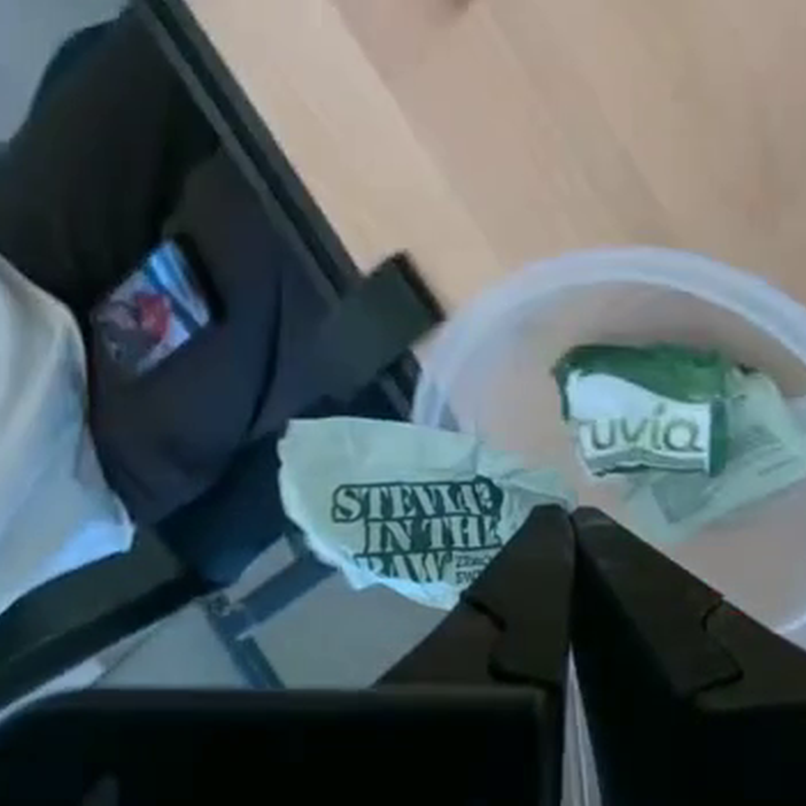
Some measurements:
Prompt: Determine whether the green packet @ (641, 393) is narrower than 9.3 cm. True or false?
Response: true

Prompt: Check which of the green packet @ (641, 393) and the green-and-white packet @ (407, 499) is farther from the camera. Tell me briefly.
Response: Looks like the green packet.

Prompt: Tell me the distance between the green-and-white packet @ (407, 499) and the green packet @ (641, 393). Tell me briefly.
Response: roughly 9.5 cm

